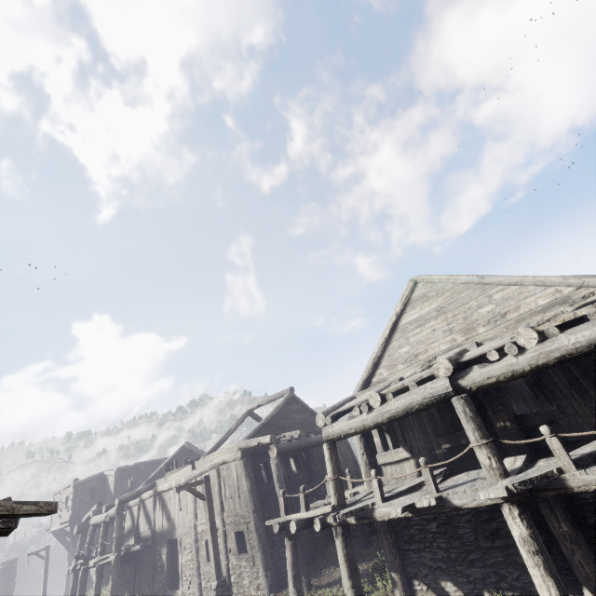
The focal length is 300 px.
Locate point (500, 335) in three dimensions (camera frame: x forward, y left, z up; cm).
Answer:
(874, -594, -111)

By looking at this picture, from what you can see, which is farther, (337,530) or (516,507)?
(337,530)

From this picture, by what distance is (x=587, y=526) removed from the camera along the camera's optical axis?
6.71m

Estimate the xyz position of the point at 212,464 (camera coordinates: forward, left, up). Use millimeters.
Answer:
(16328, 4669, -9108)

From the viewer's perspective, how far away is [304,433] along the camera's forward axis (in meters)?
15.9

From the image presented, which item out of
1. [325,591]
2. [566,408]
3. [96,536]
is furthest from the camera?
[96,536]

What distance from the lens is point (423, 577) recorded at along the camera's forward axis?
28.2 ft

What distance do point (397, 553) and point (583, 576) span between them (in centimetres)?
456

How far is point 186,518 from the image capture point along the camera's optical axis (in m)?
16.8

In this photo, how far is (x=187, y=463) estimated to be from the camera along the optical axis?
2122 cm

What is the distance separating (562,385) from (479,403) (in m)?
2.00

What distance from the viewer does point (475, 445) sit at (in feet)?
21.3

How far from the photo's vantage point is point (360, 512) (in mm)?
7719

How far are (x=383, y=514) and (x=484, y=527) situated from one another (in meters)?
2.83

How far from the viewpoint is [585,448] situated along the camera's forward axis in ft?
20.1

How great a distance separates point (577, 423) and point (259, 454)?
1337 centimetres

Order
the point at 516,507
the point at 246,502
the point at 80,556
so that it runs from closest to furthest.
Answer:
the point at 516,507
the point at 246,502
the point at 80,556

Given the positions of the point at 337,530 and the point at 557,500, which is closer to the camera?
the point at 557,500

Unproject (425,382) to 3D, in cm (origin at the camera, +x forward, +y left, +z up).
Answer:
(859, -366, -243)

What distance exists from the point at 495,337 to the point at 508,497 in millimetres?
4393

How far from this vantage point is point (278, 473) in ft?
43.4

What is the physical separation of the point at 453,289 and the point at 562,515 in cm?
619
